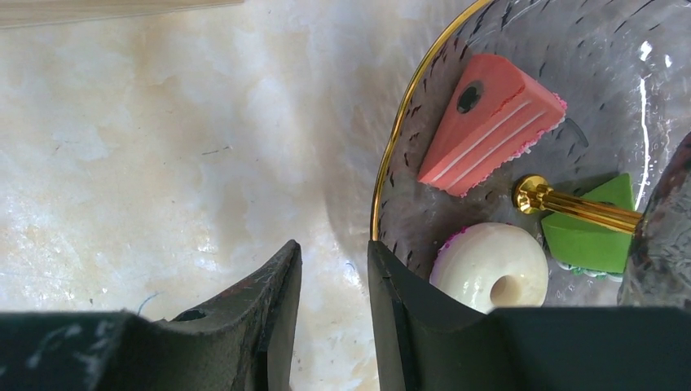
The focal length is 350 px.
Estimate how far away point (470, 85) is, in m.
0.177
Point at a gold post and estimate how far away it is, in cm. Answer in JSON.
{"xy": [536, 197], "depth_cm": 21.1}
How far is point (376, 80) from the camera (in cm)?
18.2
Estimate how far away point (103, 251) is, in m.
0.164
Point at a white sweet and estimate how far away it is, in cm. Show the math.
Position in the image: (490, 272)
Endpoints: (443, 248), (546, 287)
Size in the image = √((546 - 443)² + (287 - 248)²) = 110 px
True size ≈ 6.3 cm
Distance = focal length × true size / size in the image = 350 × 6.3 / 110 = 20.0 cm
